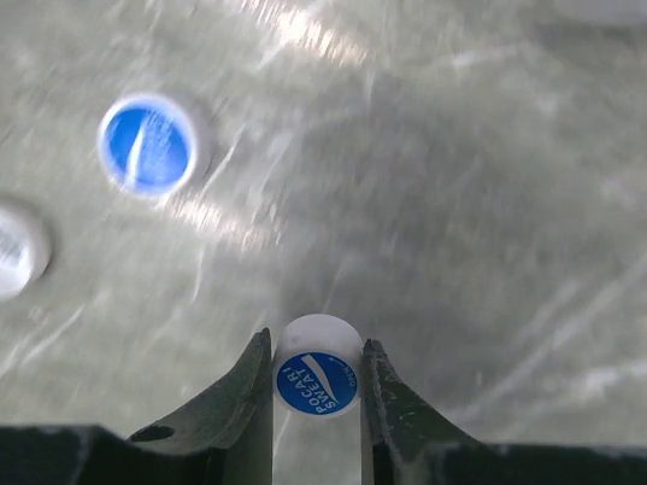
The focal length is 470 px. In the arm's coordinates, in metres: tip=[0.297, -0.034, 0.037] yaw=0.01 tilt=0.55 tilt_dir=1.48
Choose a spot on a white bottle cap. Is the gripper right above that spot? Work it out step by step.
White bottle cap: pixel (318, 377)
Spot straight below the gripper: (326, 348)
Error right in the image ≈ -0.003 m
Error up in the image ≈ -0.003 m
Image right, in the arm's axes = (cos(yaw), sin(yaw)) = (cos(0.01), sin(0.01)) = (1.000, 0.010)
Image up, in the arm's axes = (-sin(yaw), cos(yaw)) = (-0.010, 1.000)
Move = error right × image right + error up × image up = -0.003 × (1.000, 0.010) + (-0.003) × (-0.010, 1.000) = (-0.003, -0.003) m
New position = tip + move = (0.297, -0.034) + (-0.003, -0.003) = (0.294, -0.037) m
Distance to move = √((-0.003)² + (-0.003)²) = 0.004 m
Lined up (within 0.02 m)? 0.004 < 0.02, so yes
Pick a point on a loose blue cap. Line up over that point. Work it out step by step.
Loose blue cap: pixel (148, 145)
Spot straight below the gripper: (326, 348)
Error right in the image ≈ -0.051 m
Error up in the image ≈ 0.061 m
Image right, in the arm's axes = (cos(yaw), sin(yaw)) = (cos(0.01), sin(0.01)) = (1.000, 0.010)
Image up, in the arm's axes = (-sin(yaw), cos(yaw)) = (-0.010, 1.000)
Move = error right × image right + error up × image up = -0.051 × (1.000, 0.010) + 0.061 × (-0.010, 1.000) = (-0.052, 0.060) m
New position = tip + move = (0.297, -0.034) + (-0.052, 0.060) = (0.245, 0.026) m
Distance to move = √((-0.052)² + 0.060²) = 0.079 m
Lined up already (within 0.02 m)? 0.079 ≥ 0.02, so no
